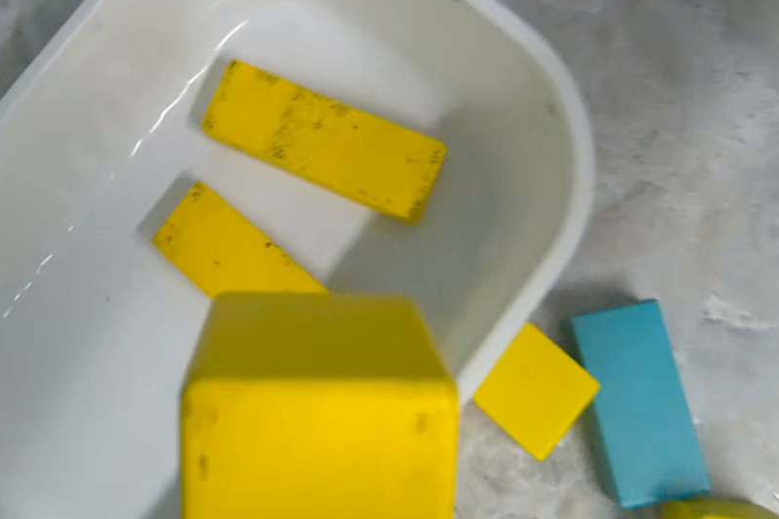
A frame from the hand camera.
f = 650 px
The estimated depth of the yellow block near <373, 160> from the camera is 239mm.
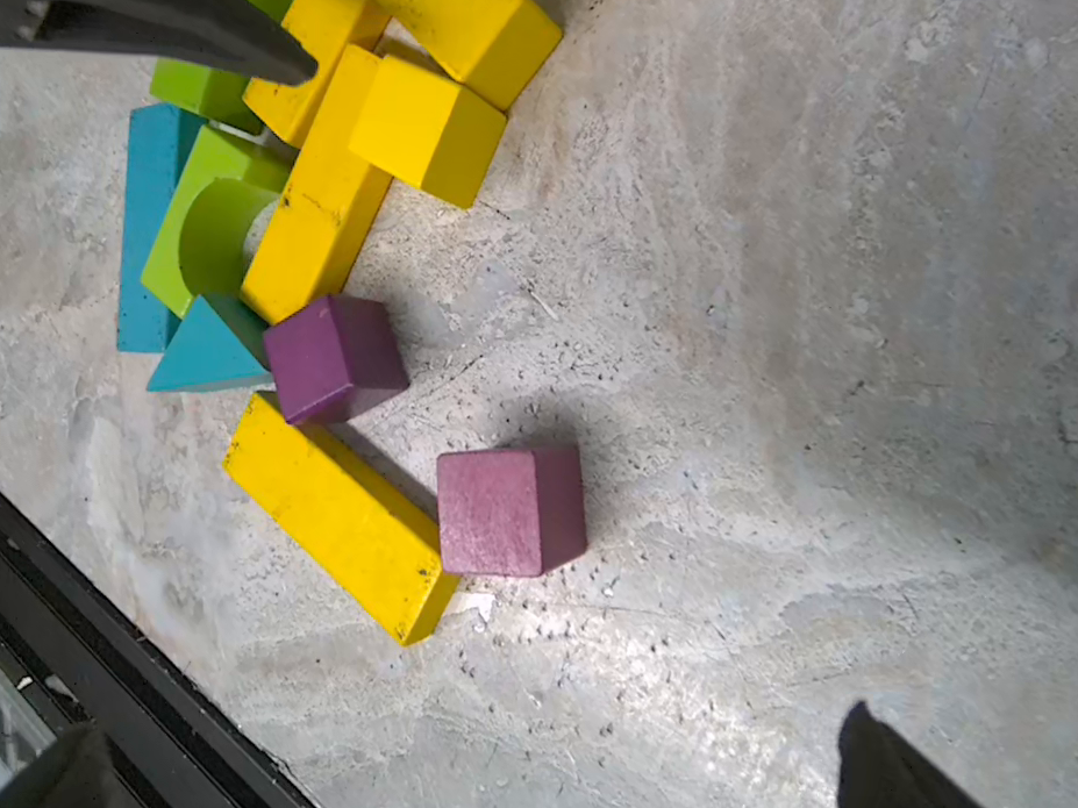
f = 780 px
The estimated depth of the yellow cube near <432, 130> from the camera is 225mm.
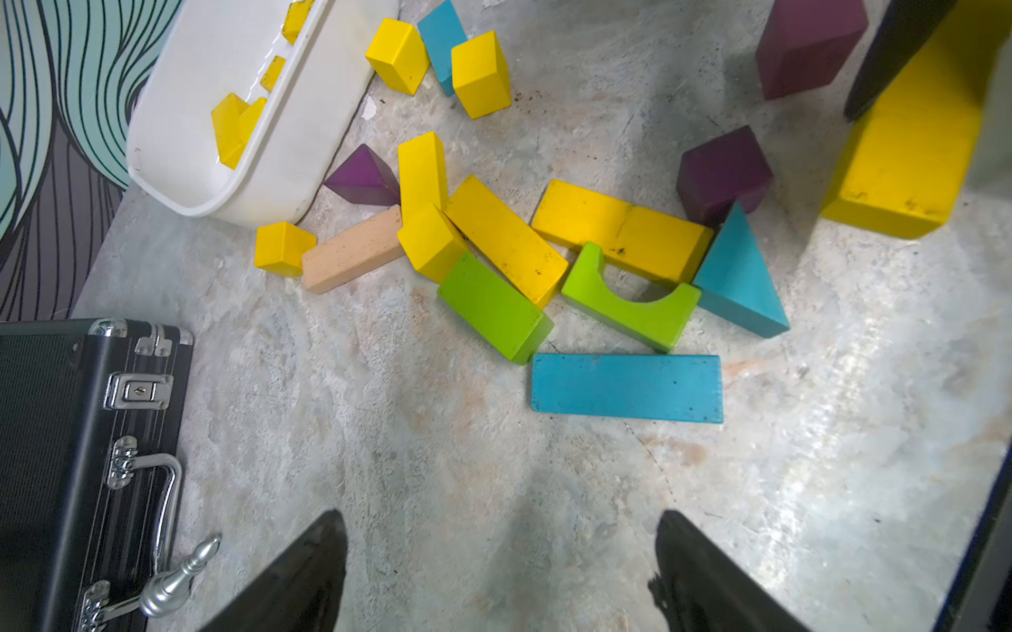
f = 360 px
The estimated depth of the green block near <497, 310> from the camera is 191mm.
